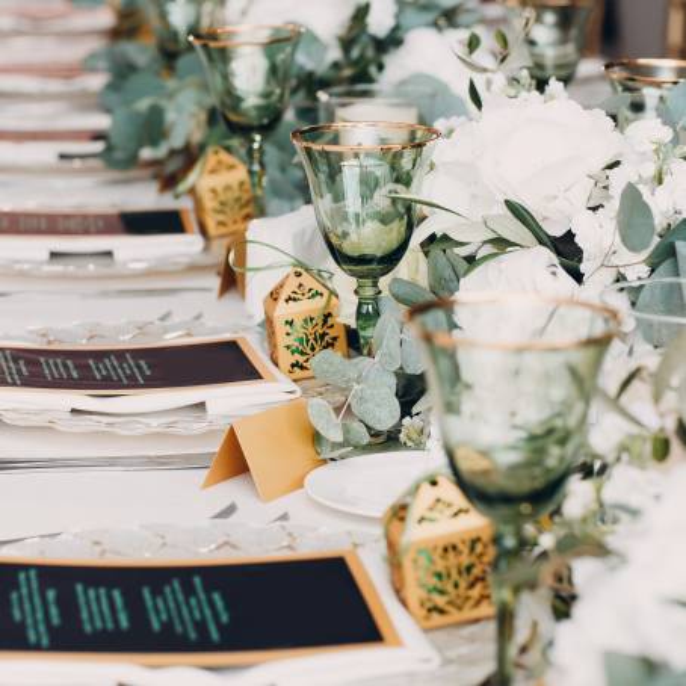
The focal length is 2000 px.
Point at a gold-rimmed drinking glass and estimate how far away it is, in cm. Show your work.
Location: (366, 200)
Edges: (363, 124), (369, 354)
Size in the image = sqrt((369 - 363)^2 + (354 - 124)^2) = 230 px
Actual size ≈ 14.1 cm
Distance from the camera = focal length * actual size / size in the image = 2000 * 14.1 / 230 = 122.6 cm
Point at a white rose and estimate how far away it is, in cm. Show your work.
Location: (544, 154)
Edges: (475, 133), (599, 171)
Size in the image = sqrt((599 - 475)^2 + (171 - 133)^2) = 130 px
Actual size ≈ 7.8 cm
Distance from the camera = focal length * actual size / size in the image = 2000 * 7.8 / 130 = 120.0 cm
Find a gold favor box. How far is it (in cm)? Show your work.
Location: (440, 555)
Edges: (423, 479), (455, 623)
Size in the image = sqrt((455 - 423)^2 + (623 - 479)^2) = 148 px
Actual size ≈ 7.4 cm
Distance from the camera = focal length * actual size / size in the image = 2000 * 7.4 / 148 = 100.0 cm
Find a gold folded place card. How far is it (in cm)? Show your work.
Location: (268, 451)
Edges: (203, 484), (313, 431)
Size in the image = sqrt((313 - 203)^2 + (484 - 431)^2) = 122 px
Actual size ≈ 7.2 cm
Distance from the camera = focal length * actual size / size in the image = 2000 * 7.2 / 122 = 118.0 cm
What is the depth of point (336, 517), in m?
1.131
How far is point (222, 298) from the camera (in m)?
1.537
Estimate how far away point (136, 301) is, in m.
1.530
